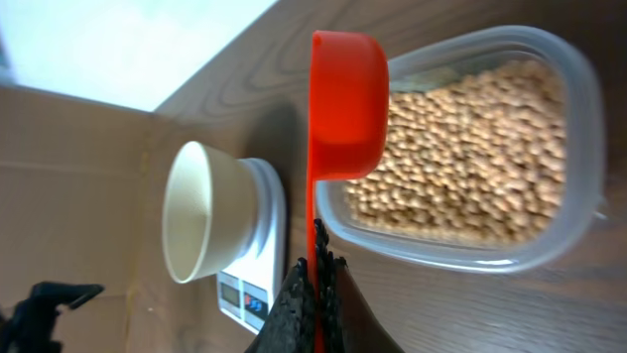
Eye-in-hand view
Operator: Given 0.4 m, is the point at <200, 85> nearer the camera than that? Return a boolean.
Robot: false
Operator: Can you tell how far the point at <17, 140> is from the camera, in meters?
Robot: 0.872
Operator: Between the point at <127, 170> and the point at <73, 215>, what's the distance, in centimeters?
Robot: 19.9
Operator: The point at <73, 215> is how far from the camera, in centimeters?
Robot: 94.7
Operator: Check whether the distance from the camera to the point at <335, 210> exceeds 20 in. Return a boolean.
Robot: false
